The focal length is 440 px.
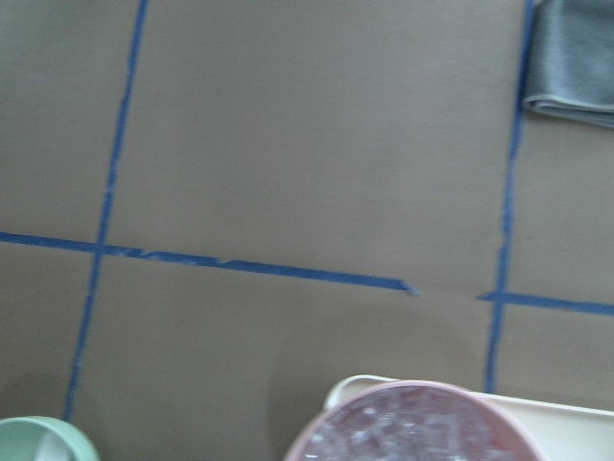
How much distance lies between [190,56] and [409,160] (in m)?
0.255

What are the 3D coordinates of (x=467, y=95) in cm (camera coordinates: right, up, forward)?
(15.7, 13.2, 43.7)

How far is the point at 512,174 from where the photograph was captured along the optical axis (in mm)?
425

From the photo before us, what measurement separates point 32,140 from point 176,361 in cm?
28.4

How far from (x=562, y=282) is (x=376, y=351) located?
0.184 metres

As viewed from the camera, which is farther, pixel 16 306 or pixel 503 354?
pixel 16 306

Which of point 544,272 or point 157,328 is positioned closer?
point 544,272

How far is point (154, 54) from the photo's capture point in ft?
1.557

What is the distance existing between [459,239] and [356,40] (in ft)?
0.742

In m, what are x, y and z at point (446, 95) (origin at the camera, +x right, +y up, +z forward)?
(0.137, 0.132, 0.439)

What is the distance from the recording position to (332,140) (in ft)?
1.462

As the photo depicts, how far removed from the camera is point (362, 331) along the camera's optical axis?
0.422 metres

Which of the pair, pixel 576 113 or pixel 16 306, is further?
pixel 16 306

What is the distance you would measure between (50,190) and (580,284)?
0.535 m

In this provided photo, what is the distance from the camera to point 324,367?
0.422 m

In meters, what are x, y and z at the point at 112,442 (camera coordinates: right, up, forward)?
(-0.191, -0.208, 0.431)

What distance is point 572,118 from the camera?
1.386ft

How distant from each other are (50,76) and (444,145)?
1.399ft

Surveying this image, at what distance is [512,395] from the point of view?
403 millimetres

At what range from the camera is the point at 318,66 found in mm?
456

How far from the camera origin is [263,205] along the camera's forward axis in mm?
445
